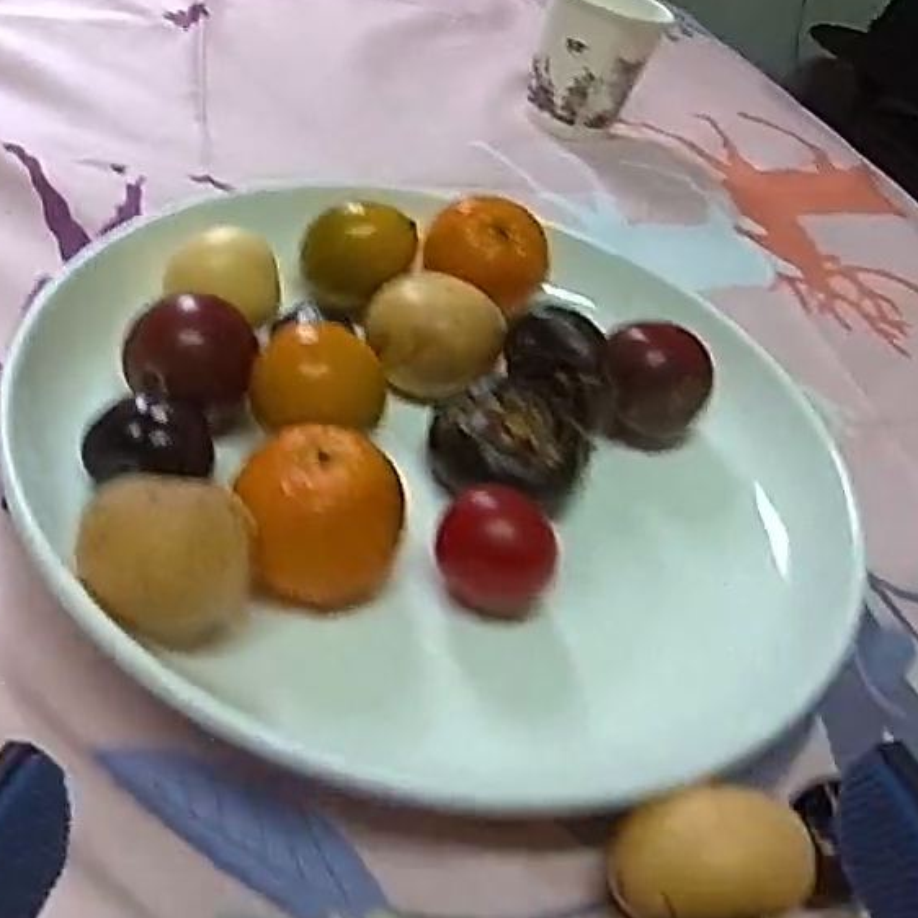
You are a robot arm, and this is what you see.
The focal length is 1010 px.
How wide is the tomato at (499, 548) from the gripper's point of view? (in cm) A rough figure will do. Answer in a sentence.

The tomato at (499, 548) is approximately 3 cm in width.

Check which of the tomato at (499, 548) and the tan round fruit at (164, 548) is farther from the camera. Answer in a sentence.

Of the tomato at (499, 548) and the tan round fruit at (164, 548), the one sitting further away is the tomato.

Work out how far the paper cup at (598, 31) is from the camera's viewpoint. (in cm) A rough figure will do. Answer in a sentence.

From where the picture was taken, the paper cup at (598, 31) is about 49 cm away.

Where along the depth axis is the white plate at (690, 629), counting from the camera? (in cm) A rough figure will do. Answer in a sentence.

Measured from the camera, the white plate at (690, 629) is 28 cm away.

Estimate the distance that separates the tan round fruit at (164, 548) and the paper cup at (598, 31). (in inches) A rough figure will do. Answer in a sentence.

The distance separating the tan round fruit at (164, 548) and the paper cup at (598, 31) is roughly 16 in.

